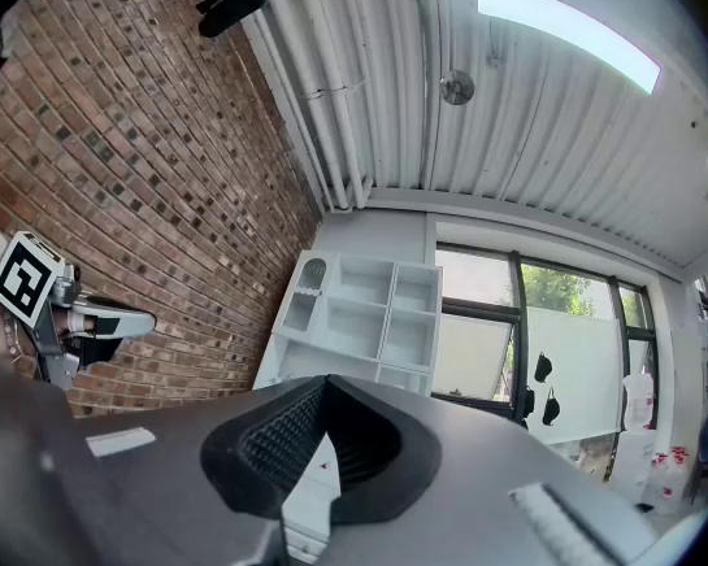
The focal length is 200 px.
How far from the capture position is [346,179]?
6.049 ft

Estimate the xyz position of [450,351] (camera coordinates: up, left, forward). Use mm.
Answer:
(-617, -884, 1677)

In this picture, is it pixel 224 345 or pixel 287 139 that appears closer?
pixel 224 345

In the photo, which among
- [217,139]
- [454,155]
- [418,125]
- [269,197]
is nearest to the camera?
[217,139]

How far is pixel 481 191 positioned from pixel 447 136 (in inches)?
25.99

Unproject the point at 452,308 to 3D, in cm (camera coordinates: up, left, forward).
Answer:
(-22.9, -89.8, 170.6)

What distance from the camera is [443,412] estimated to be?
0.233ft

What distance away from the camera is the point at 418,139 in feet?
4.630

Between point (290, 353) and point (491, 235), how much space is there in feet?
7.014

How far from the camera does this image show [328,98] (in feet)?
3.545

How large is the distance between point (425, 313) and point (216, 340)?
117.9cm

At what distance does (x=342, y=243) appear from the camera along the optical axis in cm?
184.7

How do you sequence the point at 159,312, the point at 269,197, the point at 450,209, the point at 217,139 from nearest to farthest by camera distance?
the point at 159,312 → the point at 217,139 → the point at 269,197 → the point at 450,209

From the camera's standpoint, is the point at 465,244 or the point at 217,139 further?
the point at 465,244

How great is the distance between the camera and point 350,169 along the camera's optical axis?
4.491 feet

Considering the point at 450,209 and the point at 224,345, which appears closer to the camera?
the point at 224,345

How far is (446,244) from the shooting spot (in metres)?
2.052

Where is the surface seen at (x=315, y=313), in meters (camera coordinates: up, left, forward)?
(-0.192, 0.241, 1.194)

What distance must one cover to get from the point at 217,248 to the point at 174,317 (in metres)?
0.384

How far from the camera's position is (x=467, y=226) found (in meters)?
1.735

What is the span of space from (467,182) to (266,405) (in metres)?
2.174

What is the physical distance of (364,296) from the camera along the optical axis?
1482 mm

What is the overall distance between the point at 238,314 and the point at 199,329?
27.3 centimetres
